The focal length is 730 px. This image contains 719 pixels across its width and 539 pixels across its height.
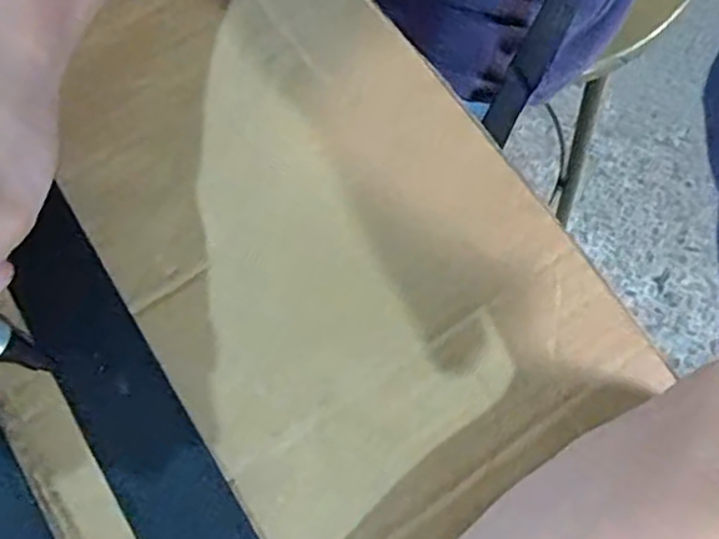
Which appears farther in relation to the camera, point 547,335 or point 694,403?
point 547,335

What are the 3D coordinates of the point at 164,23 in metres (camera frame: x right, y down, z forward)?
(-0.085, -0.107, 0.306)

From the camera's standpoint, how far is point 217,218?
283mm

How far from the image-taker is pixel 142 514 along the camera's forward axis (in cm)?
24.7

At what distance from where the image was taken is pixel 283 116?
298 mm

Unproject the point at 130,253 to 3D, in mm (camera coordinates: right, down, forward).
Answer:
(-88, -6, 274)

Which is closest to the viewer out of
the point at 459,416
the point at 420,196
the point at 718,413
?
the point at 718,413

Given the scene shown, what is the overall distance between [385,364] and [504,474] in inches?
2.18

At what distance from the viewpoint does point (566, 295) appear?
28.2cm

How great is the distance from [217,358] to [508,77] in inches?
9.97

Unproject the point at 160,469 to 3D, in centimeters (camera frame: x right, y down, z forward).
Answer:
(-6.9, 6.9, 25.1)

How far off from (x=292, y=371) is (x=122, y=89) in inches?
5.40

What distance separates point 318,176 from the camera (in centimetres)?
29.3

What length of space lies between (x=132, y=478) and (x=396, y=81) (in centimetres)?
18.6

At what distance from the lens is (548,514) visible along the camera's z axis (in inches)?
8.56

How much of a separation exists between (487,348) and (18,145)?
176mm

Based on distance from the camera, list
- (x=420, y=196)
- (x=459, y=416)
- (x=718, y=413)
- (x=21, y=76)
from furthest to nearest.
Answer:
(x=420, y=196)
(x=459, y=416)
(x=21, y=76)
(x=718, y=413)

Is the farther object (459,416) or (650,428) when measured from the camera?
(459,416)

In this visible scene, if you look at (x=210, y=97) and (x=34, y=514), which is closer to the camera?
(x=34, y=514)

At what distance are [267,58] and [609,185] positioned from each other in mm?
951

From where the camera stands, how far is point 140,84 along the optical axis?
29.6 cm

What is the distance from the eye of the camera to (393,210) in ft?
0.952

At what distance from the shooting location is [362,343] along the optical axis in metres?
0.271
